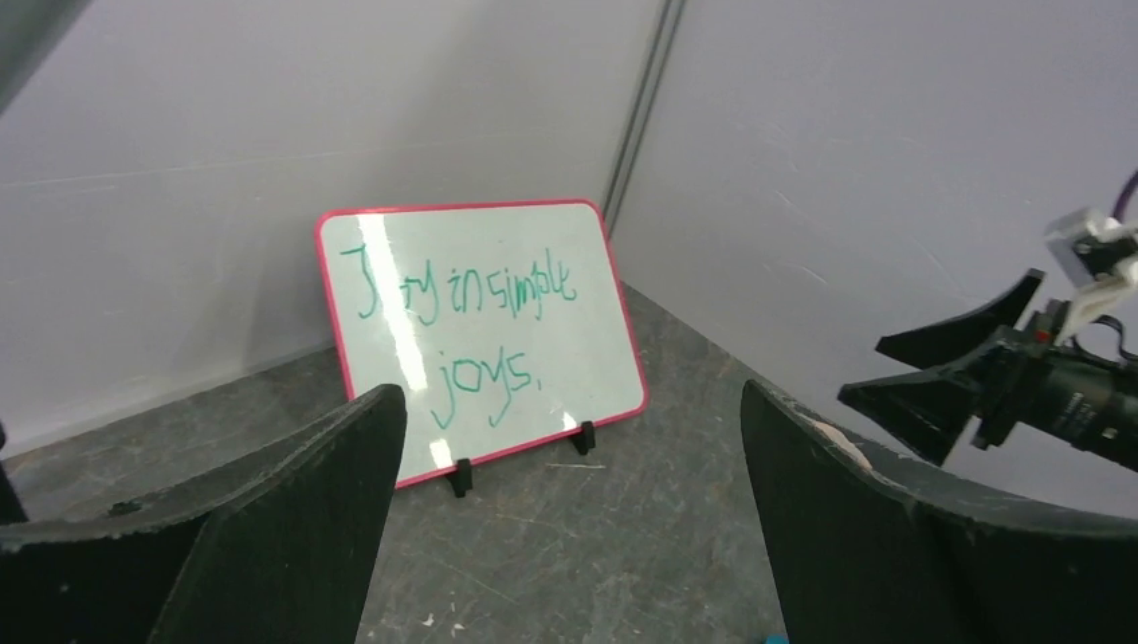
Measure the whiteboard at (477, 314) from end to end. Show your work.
Real span ≈ 27.6 cm
Endpoints: (449, 207), (513, 451)
Span in pixels = √((513 − 449)² + (451 − 207)²) = 252 px
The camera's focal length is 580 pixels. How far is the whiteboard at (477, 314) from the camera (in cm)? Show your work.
Depth = focal length × real span ÷ span in pixels = 580 × 27.6 ÷ 252 = 63.5 cm
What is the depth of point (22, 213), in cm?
45.1
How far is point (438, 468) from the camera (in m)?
0.572
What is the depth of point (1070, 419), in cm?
34.9
